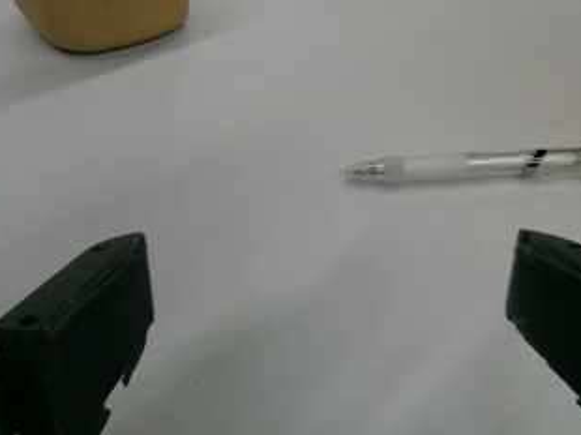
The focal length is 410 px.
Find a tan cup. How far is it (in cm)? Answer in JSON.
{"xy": [102, 21], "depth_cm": 19.4}
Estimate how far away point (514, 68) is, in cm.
24.7
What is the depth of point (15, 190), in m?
0.158
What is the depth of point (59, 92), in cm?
19.2
